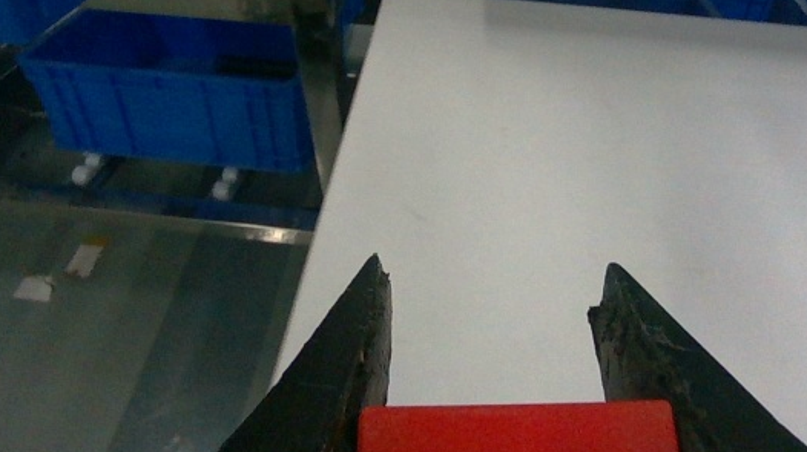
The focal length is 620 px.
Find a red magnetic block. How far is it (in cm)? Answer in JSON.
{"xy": [517, 451], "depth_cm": 6.3}
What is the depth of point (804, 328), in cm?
29.5
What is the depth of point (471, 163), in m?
0.361
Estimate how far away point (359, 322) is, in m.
0.079
